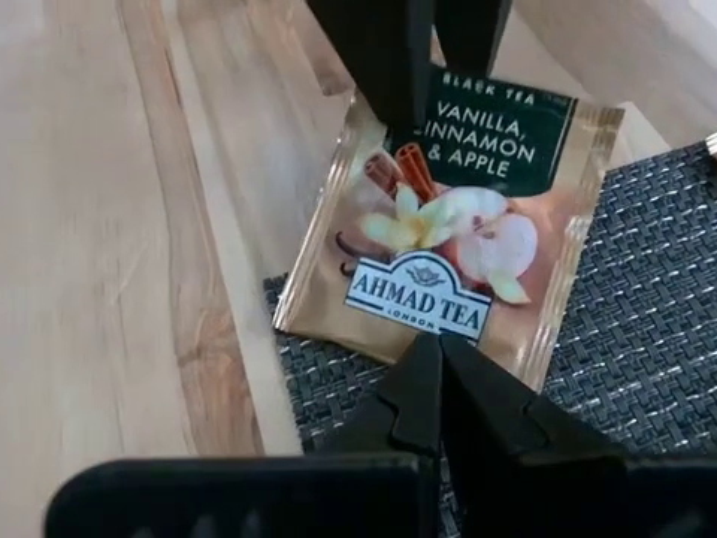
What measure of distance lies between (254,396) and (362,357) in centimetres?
2.2

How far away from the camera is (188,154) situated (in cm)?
12.8

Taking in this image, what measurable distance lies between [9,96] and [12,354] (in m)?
0.08

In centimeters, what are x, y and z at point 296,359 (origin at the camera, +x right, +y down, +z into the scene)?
(-1.2, 1.8, 10.0)

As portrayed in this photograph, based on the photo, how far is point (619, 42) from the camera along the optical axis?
13.0 centimetres

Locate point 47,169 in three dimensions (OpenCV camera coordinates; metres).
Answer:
(-0.079, -0.025, 0.130)

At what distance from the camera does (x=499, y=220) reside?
0.10 metres

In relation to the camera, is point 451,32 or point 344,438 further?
point 451,32

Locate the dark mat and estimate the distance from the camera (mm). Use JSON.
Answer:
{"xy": [689, 301], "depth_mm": 98}

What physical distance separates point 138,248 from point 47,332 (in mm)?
25

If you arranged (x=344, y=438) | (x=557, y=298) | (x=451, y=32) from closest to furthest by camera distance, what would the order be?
(x=344, y=438)
(x=557, y=298)
(x=451, y=32)

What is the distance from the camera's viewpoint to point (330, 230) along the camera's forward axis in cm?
10.7

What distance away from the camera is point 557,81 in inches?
4.98

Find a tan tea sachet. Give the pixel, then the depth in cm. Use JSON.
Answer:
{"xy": [450, 224], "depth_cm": 10.1}

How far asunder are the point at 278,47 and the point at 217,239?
0.06m

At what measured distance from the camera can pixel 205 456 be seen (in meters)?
0.10

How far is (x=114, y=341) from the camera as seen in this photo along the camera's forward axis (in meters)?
0.10

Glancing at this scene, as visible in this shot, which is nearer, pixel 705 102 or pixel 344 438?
pixel 344 438

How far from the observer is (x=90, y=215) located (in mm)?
123
